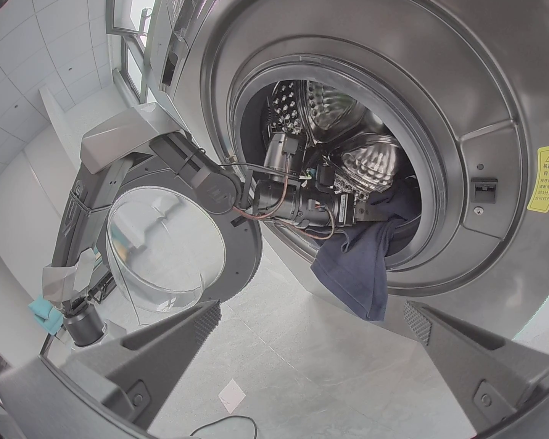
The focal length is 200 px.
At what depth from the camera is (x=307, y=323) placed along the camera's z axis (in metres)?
0.603

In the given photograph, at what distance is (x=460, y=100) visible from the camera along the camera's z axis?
7.7cm

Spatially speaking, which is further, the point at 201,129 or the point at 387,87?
the point at 201,129

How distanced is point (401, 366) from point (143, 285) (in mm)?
675

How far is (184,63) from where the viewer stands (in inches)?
9.46

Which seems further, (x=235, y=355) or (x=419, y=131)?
(x=235, y=355)

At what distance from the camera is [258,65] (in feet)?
0.567

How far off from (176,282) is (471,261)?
580 mm

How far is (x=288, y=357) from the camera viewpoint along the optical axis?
0.542m

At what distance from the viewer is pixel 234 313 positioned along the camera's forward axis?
0.812 meters

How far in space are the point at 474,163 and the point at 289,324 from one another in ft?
2.234

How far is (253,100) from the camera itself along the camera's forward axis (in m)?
0.224

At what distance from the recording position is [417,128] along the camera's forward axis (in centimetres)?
11.2

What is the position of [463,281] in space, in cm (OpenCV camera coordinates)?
(21.8, 8.0, 16.4)

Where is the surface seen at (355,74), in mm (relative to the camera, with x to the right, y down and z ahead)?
(58, -108, 116)

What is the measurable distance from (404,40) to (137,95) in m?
4.080

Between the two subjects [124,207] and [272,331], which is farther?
[272,331]
